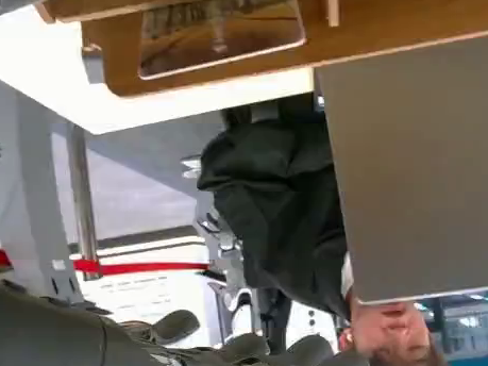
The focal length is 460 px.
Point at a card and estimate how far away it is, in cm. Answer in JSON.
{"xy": [221, 29], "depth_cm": 15.5}
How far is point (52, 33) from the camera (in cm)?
38.0
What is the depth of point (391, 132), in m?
0.343
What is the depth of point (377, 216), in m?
0.327
